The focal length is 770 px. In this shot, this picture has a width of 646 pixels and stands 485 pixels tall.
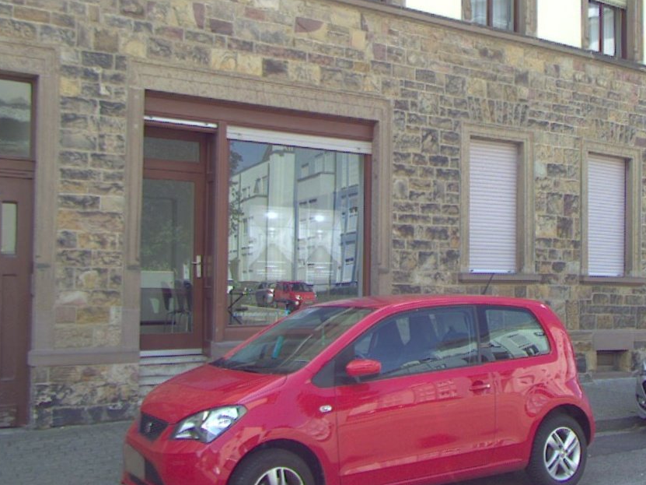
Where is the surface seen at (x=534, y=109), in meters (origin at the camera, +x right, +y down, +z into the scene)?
(3.08, -1.85, 11.04)

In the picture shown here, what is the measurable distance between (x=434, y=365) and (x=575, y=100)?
7.52 meters

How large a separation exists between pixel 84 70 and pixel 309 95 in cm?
262

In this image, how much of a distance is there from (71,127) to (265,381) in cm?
438

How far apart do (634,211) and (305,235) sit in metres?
5.82

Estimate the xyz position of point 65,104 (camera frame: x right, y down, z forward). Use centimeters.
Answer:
(-257, -132, 785)

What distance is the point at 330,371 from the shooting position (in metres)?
4.83

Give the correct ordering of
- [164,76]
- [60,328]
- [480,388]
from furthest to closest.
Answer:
[164,76], [60,328], [480,388]

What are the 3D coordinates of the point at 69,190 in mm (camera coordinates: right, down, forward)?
(-2554, -499, 7869)

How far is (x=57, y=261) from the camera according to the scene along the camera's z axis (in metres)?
7.79

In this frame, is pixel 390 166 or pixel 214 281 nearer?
pixel 214 281

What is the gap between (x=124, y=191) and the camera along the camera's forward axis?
26.8ft

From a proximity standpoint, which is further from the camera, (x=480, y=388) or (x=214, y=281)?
(x=214, y=281)

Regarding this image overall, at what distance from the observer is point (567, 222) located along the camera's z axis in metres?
11.3

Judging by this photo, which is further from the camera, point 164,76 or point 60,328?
point 164,76

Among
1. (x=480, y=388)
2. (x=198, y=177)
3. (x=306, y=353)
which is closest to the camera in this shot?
(x=306, y=353)

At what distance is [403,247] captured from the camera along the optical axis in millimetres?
9840

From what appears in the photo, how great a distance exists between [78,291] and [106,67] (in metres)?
2.25

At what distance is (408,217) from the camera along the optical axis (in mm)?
9885

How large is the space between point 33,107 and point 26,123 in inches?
9.5

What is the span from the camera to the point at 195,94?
8.63m

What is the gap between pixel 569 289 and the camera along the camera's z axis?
11320 mm

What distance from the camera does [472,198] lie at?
34.9 feet
